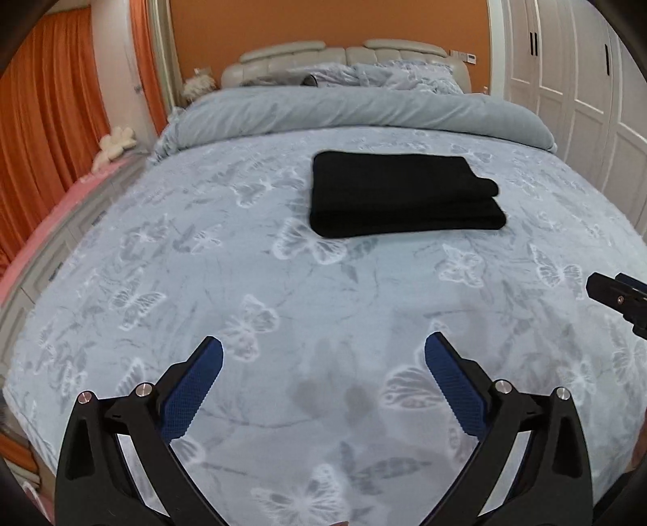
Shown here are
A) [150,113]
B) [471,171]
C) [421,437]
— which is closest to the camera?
[421,437]

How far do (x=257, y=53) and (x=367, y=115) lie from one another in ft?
4.32

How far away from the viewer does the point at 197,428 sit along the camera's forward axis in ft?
0.54

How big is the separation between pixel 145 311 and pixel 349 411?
27.6cm

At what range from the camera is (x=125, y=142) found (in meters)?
1.40

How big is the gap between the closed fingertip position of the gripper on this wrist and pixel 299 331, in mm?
111

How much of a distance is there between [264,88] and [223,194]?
82.4 centimetres

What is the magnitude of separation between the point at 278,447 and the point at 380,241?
0.861 feet

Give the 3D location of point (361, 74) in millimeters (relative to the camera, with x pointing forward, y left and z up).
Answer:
(1020, -207, 989)

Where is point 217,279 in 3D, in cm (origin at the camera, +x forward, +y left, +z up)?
(29.7, 13.3, -2.1)

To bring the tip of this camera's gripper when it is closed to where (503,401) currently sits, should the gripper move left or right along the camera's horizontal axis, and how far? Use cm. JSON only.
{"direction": "right", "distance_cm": 5.8}

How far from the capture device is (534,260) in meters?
0.26

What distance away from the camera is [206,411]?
0.578 ft

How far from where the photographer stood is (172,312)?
0.859 ft

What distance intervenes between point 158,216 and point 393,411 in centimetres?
55.3

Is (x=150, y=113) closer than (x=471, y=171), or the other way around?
(x=471, y=171)

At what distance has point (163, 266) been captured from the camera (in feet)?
1.07

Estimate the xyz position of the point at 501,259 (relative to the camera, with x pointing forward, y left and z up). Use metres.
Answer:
(0.270, -0.239, 0.005)

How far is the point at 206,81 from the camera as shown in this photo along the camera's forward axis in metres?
1.48

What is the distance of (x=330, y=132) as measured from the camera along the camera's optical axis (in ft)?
2.46

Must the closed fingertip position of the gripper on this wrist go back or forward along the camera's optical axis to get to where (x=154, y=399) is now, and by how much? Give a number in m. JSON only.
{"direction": "back", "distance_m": 0.071}

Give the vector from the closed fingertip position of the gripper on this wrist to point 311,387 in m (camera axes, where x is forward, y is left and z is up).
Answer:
(0.062, 0.009, -0.070)

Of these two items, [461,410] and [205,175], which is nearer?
[461,410]

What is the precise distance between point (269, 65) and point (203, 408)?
1924 millimetres

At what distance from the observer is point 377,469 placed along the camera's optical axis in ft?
0.44

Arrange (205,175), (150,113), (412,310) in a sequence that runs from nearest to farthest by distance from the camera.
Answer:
(412,310) → (205,175) → (150,113)

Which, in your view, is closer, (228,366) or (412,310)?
(228,366)
